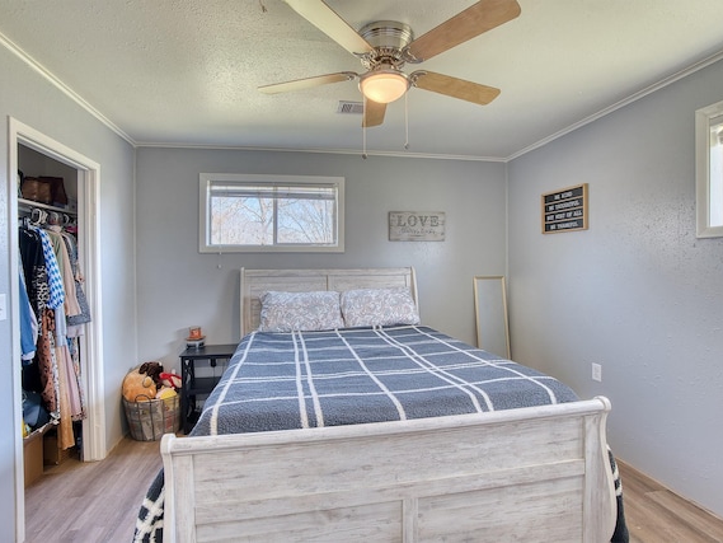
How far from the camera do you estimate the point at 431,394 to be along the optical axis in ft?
5.06

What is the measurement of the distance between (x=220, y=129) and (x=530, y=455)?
9.59 feet

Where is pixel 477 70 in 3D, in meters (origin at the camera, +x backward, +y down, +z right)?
(-2.10, -1.11, 0.63)

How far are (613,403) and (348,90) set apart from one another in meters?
2.74

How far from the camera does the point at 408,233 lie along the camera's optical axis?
3726mm

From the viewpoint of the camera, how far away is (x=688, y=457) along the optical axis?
7.14 feet

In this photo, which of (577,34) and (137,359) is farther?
(137,359)

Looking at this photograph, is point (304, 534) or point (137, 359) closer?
point (304, 534)

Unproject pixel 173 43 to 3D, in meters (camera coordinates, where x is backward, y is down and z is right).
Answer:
(-1.78, -1.09, -0.91)

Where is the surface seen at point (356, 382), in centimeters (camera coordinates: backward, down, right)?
(-172, 50, -3)

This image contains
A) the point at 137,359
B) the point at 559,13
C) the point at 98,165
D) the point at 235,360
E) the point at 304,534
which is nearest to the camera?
the point at 304,534

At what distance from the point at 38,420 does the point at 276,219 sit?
2.20 m

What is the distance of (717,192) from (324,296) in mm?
2560

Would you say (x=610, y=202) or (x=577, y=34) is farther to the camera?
(x=610, y=202)

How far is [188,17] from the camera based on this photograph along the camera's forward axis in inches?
62.7

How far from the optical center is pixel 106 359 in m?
2.68

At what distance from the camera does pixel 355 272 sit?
11.6 feet

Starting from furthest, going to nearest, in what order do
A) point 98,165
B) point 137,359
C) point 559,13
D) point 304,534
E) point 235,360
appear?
point 137,359 > point 98,165 > point 235,360 > point 559,13 > point 304,534

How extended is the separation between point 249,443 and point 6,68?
2.09 meters

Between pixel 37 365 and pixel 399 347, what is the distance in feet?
7.34

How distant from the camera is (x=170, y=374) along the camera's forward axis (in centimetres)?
311

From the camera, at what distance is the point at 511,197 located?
12.7 ft

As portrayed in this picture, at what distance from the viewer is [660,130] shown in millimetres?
2335
